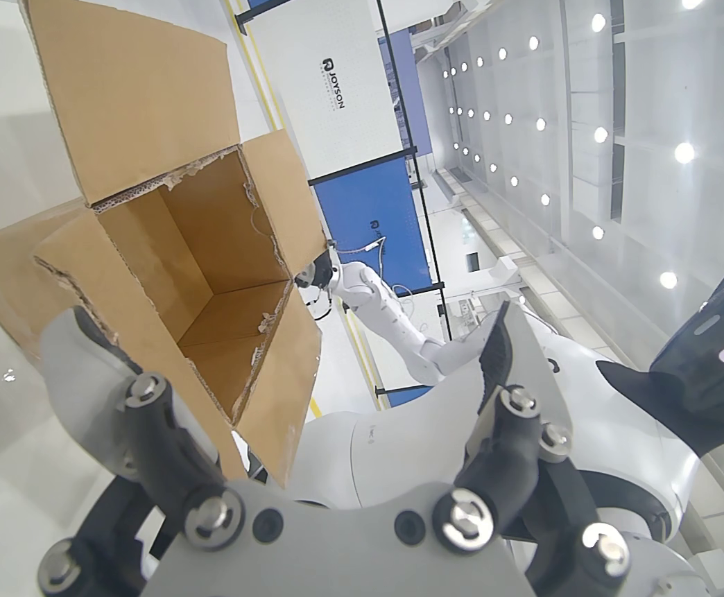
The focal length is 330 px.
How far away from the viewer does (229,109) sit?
1.332ft

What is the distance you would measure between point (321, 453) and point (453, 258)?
6.60 m

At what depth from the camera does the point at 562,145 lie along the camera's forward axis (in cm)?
538.6

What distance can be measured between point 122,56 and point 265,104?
311.3 centimetres

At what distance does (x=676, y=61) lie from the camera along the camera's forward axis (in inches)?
138.78

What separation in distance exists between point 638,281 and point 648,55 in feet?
9.67

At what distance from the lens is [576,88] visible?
4.87 m

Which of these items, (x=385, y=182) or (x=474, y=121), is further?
(x=474, y=121)

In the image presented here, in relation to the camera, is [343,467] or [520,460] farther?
[343,467]

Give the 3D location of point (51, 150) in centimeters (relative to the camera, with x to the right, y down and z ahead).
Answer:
(-34.5, -16.6, 32.8)

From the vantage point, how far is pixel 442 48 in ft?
22.14

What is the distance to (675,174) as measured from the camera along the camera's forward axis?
13.108 ft

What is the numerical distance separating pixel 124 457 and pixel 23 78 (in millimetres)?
463

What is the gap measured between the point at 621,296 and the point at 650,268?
633 mm

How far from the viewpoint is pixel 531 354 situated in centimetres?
10.6

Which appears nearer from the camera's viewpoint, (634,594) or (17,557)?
(17,557)

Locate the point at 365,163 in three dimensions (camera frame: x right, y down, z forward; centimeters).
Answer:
(3.6, -124.3, 304.2)

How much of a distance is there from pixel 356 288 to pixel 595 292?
6.09 m

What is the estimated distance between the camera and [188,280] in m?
0.52

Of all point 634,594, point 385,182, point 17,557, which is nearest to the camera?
point 17,557

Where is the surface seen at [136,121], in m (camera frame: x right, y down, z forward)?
(-0.175, -0.138, 0.238)

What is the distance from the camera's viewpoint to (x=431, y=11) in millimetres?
4144

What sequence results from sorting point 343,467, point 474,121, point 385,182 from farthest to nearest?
point 474,121 → point 385,182 → point 343,467
